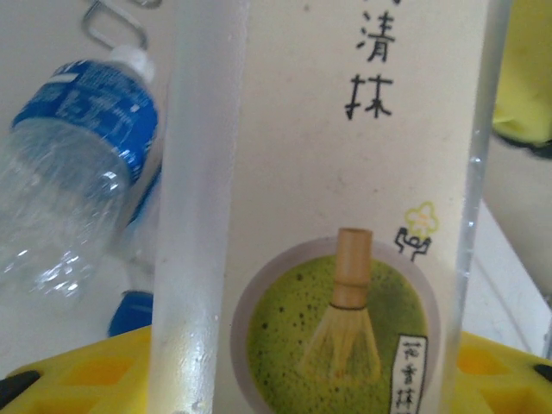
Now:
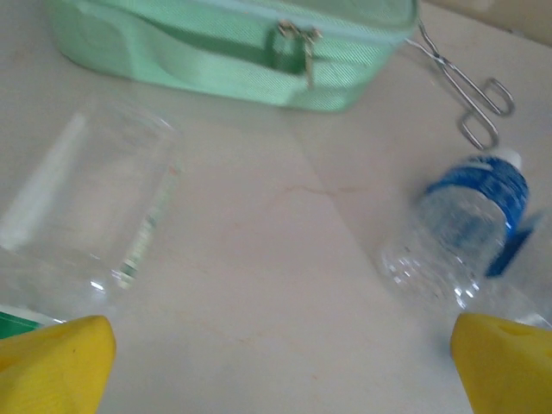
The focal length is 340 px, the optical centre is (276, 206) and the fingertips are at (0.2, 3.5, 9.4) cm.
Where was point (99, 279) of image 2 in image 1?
out of view
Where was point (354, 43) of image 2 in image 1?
out of view
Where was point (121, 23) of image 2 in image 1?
out of view
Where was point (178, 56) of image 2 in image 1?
out of view
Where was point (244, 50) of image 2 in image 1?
out of view
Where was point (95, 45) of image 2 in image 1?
out of view
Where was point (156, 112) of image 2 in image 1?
out of view
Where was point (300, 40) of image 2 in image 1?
out of view
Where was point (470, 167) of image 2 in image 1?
[46, 84]
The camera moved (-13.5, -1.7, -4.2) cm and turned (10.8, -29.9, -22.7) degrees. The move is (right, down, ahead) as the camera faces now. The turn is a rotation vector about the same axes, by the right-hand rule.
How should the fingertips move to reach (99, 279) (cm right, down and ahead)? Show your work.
In image 1: out of view, so can't triangulate
Depth ~ 19.6 cm
Right of the camera = (x - centre x) * depth / focal length = (99 - 276) * 19.6 / 340 = -10.2 cm
Down from the camera = (y - centre y) * depth / focal length = (279 - 206) * 19.6 / 340 = 4.2 cm
From the fingertips = (right, down, depth) - fingertips = (-10.2, 4.2, 19.6) - (0.2, 3.5, 9.4) = (-10.4, 0.7, 10.2) cm
Between the fingers? no
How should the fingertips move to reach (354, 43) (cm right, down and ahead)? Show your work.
In image 1: out of view, so can't triangulate
Depth ~ 22.4 cm
Right of the camera = (x - centre x) * depth / focal length = (354 - 276) * 22.4 / 340 = 5.1 cm
Down from the camera = (y - centre y) * depth / focal length = (43 - 206) * 22.4 / 340 = -10.7 cm
From the fingertips = (right, down, depth) - fingertips = (5.1, -10.7, 22.4) - (0.2, 3.5, 9.4) = (4.9, -14.2, 13.0) cm
Between the fingers? no
